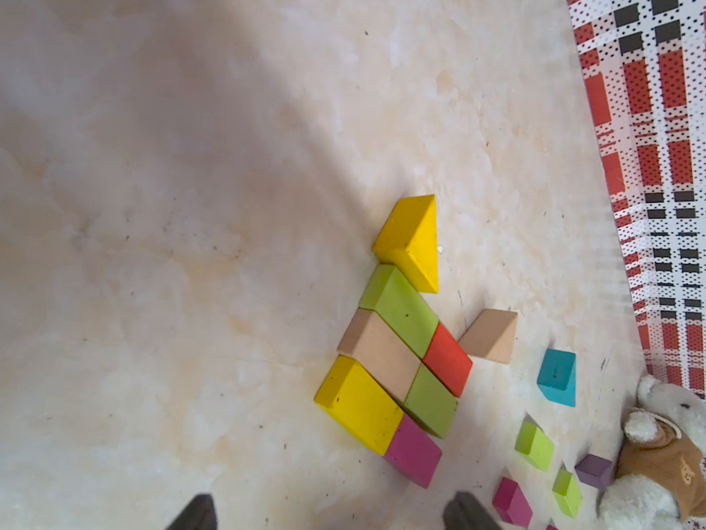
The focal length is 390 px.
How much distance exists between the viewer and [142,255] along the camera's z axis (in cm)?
15.7

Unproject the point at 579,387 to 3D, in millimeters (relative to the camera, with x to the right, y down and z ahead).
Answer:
(296, 151, 524)

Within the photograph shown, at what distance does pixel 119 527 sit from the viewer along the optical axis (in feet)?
0.49

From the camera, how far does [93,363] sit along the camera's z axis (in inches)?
5.71

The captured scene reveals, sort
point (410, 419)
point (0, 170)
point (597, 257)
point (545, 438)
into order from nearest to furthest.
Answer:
point (0, 170) → point (410, 419) → point (545, 438) → point (597, 257)

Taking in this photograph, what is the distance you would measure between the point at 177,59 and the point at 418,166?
165mm

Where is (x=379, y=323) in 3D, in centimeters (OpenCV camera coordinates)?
(1.6, 3.4, 23.7)

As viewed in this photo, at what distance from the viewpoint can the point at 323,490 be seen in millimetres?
227

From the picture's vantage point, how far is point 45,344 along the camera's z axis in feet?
0.44

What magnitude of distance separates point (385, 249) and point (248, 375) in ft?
0.35

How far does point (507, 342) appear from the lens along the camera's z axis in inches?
12.49

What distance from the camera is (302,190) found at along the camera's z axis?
212 millimetres

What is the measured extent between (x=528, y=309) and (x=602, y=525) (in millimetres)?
476

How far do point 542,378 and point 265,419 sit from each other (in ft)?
1.12

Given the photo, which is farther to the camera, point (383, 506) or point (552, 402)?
point (552, 402)

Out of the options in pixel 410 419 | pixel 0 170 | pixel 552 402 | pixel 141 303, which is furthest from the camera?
pixel 552 402

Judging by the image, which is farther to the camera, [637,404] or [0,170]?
[637,404]

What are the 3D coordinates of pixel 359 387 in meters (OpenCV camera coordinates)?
(0.004, 0.067, 0.225)

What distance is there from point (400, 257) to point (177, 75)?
0.14 metres

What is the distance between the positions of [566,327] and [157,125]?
47.9 centimetres

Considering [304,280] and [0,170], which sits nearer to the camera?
[0,170]

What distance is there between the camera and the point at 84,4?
0.470 feet

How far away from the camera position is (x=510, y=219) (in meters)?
0.37
